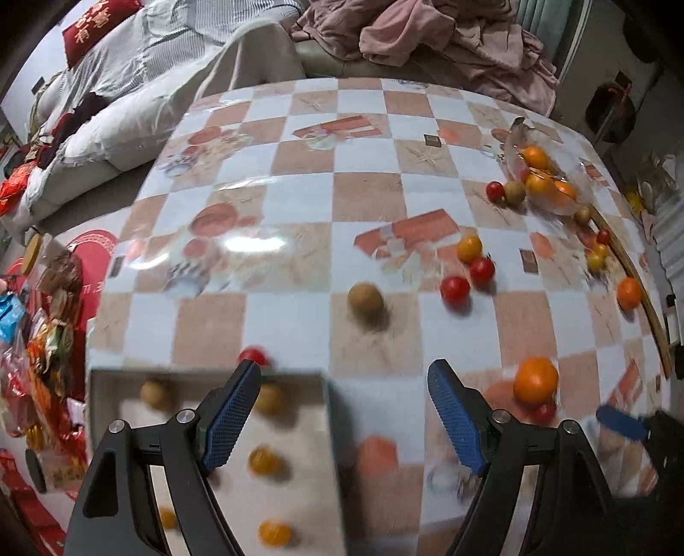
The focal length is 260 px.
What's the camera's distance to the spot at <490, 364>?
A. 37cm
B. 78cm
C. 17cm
C
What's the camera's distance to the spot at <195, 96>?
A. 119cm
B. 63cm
B
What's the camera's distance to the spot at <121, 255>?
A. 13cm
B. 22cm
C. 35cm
B
